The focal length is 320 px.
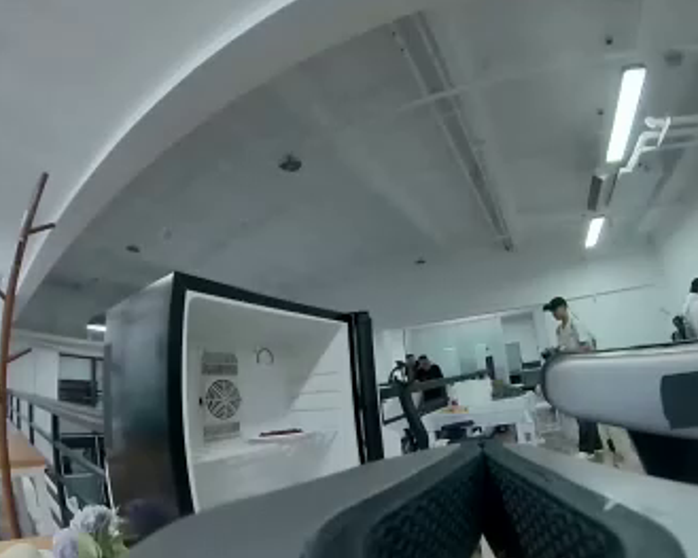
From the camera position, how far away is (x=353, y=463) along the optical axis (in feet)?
2.150

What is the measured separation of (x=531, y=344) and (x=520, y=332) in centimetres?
28.9

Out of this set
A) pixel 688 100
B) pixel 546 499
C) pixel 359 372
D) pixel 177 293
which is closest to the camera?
pixel 546 499

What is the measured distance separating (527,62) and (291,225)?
3444 millimetres

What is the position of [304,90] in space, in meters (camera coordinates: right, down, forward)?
(-0.444, -1.538, 2.567)

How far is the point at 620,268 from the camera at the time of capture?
4.079m

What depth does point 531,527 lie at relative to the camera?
0.065 m

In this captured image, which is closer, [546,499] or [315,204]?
[546,499]

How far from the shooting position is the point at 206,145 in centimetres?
315.7

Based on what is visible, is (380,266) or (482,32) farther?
(380,266)

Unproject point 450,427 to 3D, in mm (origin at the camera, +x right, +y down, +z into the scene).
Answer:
(684, 1097, 2118)

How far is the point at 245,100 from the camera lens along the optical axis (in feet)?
8.772

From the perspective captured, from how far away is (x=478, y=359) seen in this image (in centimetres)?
501.8

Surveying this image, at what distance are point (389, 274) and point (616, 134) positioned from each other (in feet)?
14.253

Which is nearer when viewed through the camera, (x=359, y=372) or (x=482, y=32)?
(x=359, y=372)

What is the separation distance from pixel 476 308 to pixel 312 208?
9.977 ft

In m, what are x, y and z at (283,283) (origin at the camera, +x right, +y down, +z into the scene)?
(-1.179, 0.073, 6.028)

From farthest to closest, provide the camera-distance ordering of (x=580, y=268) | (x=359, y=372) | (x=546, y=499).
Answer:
(x=580, y=268), (x=359, y=372), (x=546, y=499)

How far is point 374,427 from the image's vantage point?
2.230 feet

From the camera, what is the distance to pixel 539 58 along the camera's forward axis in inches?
73.98

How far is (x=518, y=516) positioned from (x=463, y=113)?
3124 millimetres

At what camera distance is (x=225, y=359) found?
0.719 metres

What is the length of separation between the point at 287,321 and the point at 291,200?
3.567 m
